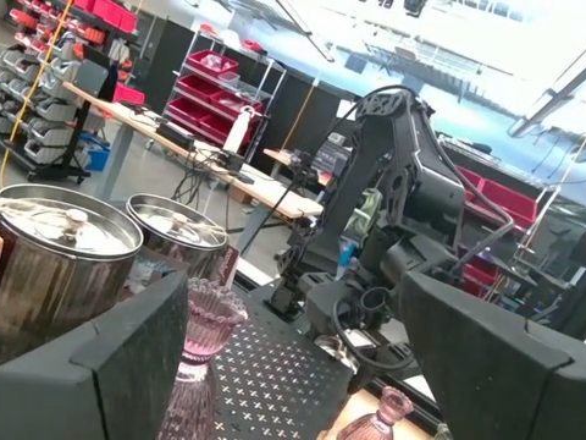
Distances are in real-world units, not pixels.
Input: How far is the spot at pixel column 532, row 300 located from the spot at pixel column 275, row 93?
Output: 10.7 feet
Input: 30 feet: is the spot at pixel column 275, row 93 farther than that from the camera? (Y/N)
Output: N
Input: depth of the spot at pixel column 57, row 39
Output: 7.9 feet
Input: in the picture how much farther away the spot at pixel column 570, row 153 is than the spot at pixel column 23, row 169
Output: 4.2 feet
Input: Work out how far the spot at pixel column 122, row 273 is from the camera's viewpoint.
Output: 0.7 feet
Input: How much distance separates the camera from the spot at pixel column 532, row 300?
Output: 11.2 feet
Input: Is the spot at pixel column 72, row 38 more distant from the camera than 3.1 feet? (Y/N)
Output: Y
Input: Can you estimate how far the spot at pixel column 72, row 38 is from the spot at pixel column 23, row 169?
Output: 3.0 feet
